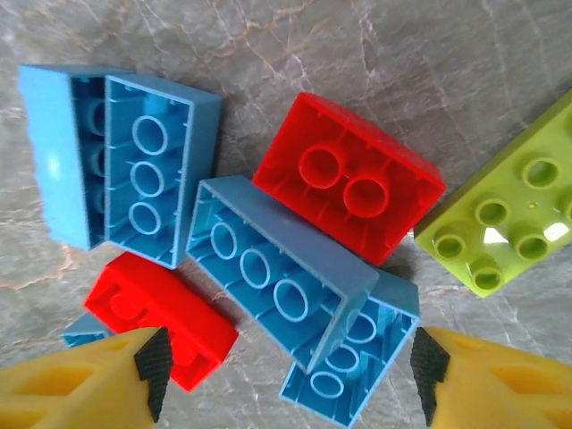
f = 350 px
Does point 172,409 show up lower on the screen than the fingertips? Yes.
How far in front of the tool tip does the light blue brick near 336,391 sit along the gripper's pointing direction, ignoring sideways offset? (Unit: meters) 0.022 meters.
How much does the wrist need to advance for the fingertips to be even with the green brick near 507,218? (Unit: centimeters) 2.1 centimeters.
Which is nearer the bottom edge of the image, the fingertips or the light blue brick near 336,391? The light blue brick near 336,391.
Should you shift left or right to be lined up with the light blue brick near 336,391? Right.
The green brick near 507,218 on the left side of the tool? No.
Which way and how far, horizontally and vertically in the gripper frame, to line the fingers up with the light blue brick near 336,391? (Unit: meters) 0.018 meters to the right / 0.049 meters down.
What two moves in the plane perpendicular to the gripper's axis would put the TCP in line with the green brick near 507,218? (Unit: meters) 0.062 meters to the right / 0.027 meters up.
